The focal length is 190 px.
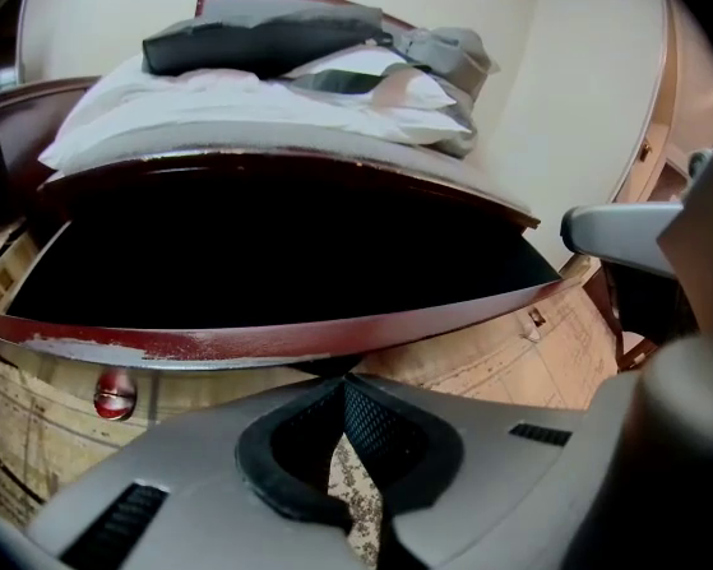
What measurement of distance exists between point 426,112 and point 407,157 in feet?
0.447

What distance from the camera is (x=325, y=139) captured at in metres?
0.186

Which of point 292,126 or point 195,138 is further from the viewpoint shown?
point 292,126

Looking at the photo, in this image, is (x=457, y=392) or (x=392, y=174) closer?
(x=392, y=174)

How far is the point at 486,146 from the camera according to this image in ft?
2.651

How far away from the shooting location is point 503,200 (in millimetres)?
308

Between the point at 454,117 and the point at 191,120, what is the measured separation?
0.577m

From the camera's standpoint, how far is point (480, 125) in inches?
28.24

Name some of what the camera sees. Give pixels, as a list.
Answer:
- small red knob [114,393]

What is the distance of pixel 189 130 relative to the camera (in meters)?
0.130

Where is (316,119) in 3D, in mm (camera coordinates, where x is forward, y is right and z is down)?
(214, -51, -232)

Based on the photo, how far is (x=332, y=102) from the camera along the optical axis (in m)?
0.230

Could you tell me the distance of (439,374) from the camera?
543 mm

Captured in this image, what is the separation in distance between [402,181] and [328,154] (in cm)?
9.1

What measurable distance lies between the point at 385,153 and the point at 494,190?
10.00 inches

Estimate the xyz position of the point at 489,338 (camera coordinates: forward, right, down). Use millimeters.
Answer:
(703, 541, 220)

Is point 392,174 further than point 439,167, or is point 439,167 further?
point 439,167

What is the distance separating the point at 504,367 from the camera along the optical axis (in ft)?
2.046
